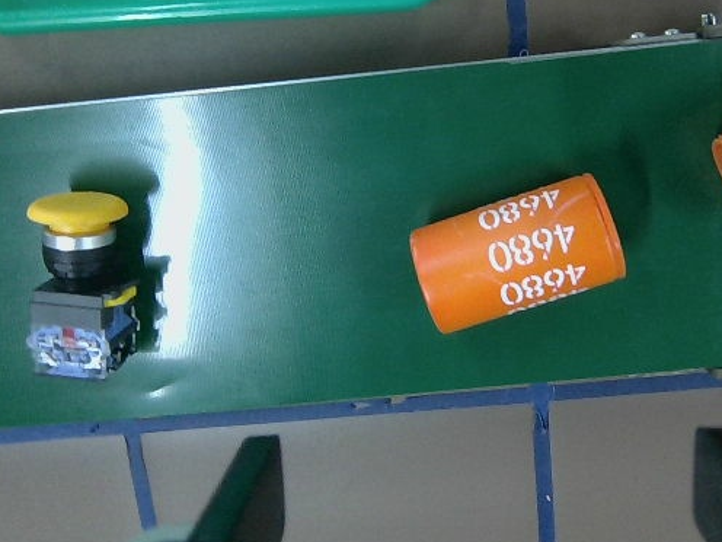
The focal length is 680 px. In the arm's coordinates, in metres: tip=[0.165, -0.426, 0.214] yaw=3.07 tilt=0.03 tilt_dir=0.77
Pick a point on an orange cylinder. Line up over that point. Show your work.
Orange cylinder: pixel (539, 246)
Where the gripper would land: (469, 309)
Gap right in the image ~ 0.027 m
Gap up in the image ~ 0.026 m
Image right, in the arm's axes = (cos(yaw), sin(yaw)) = (cos(3.07), sin(3.07)) = (-0.997, 0.072)
Image up, in the arm's axes = (-sin(yaw), cos(yaw)) = (-0.072, -0.997)
Move = gap right * image right + gap up * image up = 0.027 * (-0.997, 0.072) + 0.026 * (-0.072, -0.997) = (-0.029, -0.024) m
New position = tip + move = (0.165, -0.426) + (-0.029, -0.024) = (0.136, -0.450) m
Length of the move = sqrt((-0.029)**2 + (-0.024)**2) = 0.038 m
Already lined up (within 0.02 m)? 0.038 >= 0.02, so no
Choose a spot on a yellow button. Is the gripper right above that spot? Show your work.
Yellow button: pixel (70, 213)
Where the gripper would land: (469, 309)
Gap right in the image ~ -0.167 m
Gap up in the image ~ 0.039 m
Image right, in the arm's axes = (cos(yaw), sin(yaw)) = (cos(3.07), sin(3.07)) = (-0.997, 0.072)
Image up, in the arm's axes = (-sin(yaw), cos(yaw)) = (-0.072, -0.997)
Move = gap right * image right + gap up * image up = -0.167 * (-0.997, 0.072) + 0.039 * (-0.072, -0.997) = (0.164, -0.051) m
New position = tip + move = (0.165, -0.426) + (0.164, -0.051) = (0.329, -0.477) m
Length of the move = sqrt(0.164**2 + (-0.051)**2) = 0.172 m
Lined up (within 0.02 m)? 0.172 >= 0.02, so no
